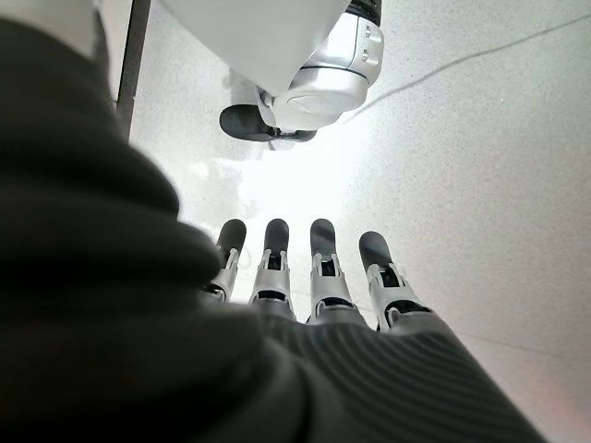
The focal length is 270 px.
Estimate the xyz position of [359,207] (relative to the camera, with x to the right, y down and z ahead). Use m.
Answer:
(0.190, -0.037, 0.595)

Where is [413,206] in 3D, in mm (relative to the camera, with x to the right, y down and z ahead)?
(305, -38, 592)

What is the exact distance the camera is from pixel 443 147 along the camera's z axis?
565mm

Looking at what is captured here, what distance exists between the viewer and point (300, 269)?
24.71 inches

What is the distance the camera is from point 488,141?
55.9 centimetres

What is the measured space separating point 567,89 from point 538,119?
8.3cm

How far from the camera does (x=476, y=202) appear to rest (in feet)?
1.914

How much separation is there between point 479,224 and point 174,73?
27.85 inches

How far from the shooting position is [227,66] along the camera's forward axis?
53.1 centimetres

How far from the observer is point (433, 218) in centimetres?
59.5

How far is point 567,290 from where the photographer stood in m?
0.620

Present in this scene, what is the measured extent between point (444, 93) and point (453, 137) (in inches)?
3.54

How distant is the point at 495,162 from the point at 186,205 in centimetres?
65.5

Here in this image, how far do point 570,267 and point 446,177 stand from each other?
370 millimetres

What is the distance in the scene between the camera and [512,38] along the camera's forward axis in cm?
52.1

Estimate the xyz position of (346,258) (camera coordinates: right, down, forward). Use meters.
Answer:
(0.169, 0.079, 0.621)

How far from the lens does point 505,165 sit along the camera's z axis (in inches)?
22.29

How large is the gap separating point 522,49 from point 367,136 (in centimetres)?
34.1
